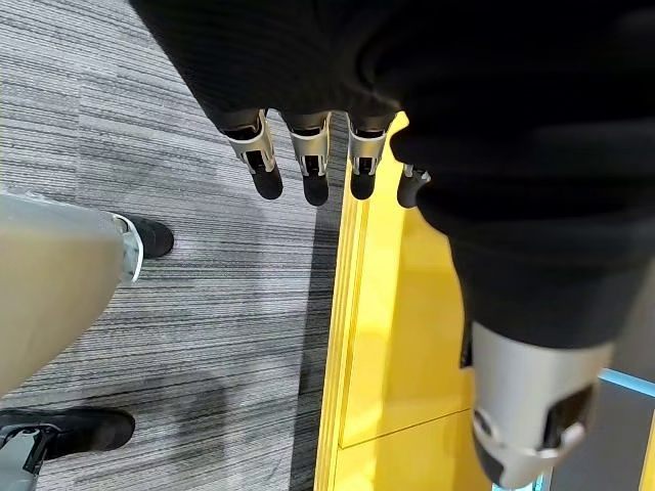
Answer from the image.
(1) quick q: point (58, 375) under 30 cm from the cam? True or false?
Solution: false
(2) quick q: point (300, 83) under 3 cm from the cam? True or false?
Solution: false
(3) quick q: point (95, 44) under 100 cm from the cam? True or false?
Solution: true
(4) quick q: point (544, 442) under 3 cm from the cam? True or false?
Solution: false
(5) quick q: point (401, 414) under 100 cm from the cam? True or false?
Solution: true
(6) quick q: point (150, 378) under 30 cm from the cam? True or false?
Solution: false
